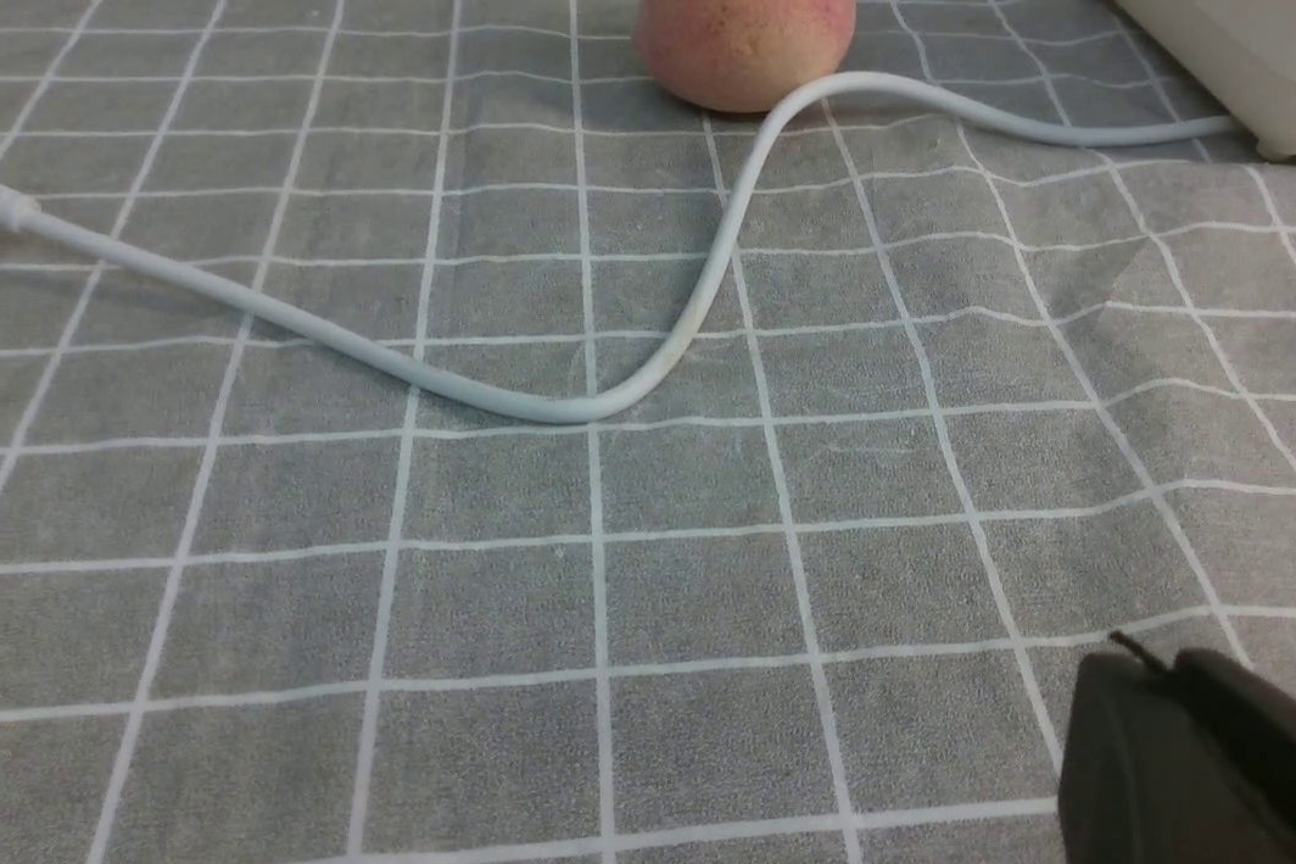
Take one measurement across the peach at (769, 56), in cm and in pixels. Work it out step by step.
Real size ≈ 7.4 cm
Edges: (640, 56), (844, 56)
Size in the image = 844 - 640 = 204 px
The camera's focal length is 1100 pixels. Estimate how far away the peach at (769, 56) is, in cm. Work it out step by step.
Depth = focal length × real size / size in the image = 1100 × 7.4 / 204 = 39.9 cm
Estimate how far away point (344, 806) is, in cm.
20.8
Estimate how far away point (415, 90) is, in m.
0.401
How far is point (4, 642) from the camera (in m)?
0.221
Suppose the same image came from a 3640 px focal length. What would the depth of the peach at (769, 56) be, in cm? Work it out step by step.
Depth = focal length × real size / size in the image = 3640 × 7.4 / 204 = 132.0 cm
